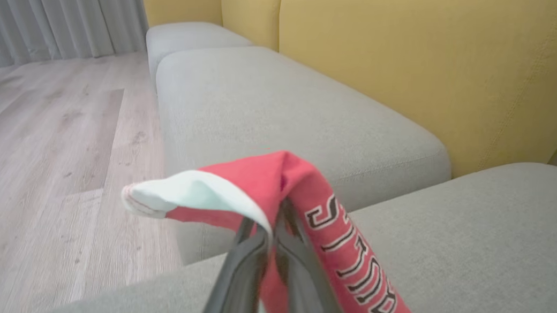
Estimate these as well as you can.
* **front-most of point x=393, y=226, point x=7, y=137:** point x=393, y=226
* **point x=112, y=40 distance from viewpoint (meters):** 2.854
* **point x=346, y=117 z distance from camera (meters):** 0.609
* **point x=346, y=117 to point x=541, y=115 dist (meters):** 0.389
* **est. distance point x=112, y=40 to point x=398, y=74 (meters):** 3.180
* **range delta point x=398, y=74 minus point x=197, y=244 (meters):** 0.357
* **camera depth of point x=541, y=115 (meters):** 0.535
